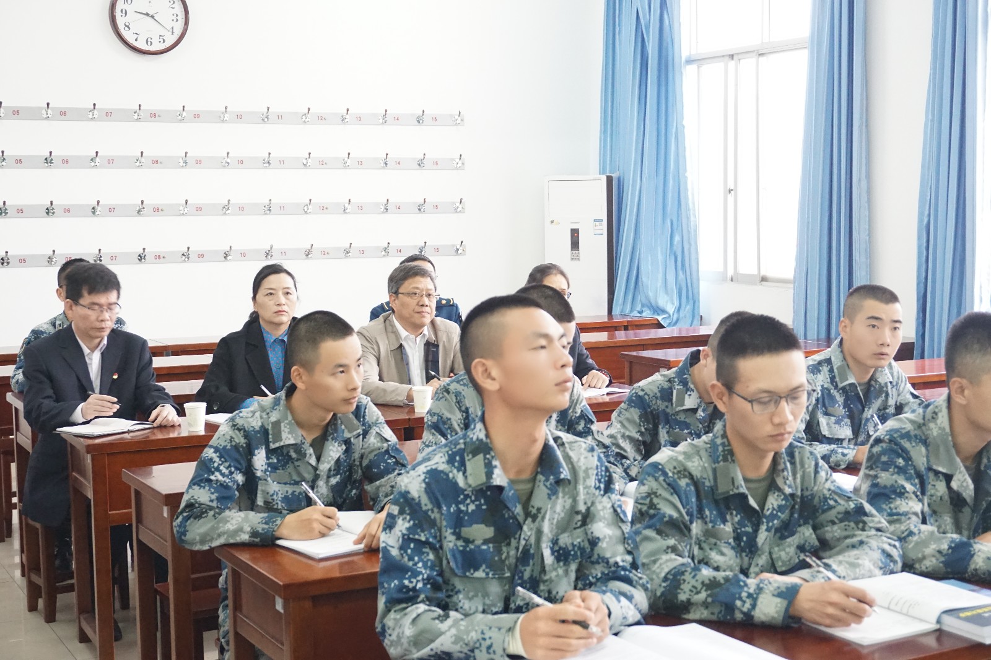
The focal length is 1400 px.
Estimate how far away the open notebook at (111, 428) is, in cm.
502.5
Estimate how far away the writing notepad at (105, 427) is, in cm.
502.5
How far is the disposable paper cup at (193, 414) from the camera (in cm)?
483.6
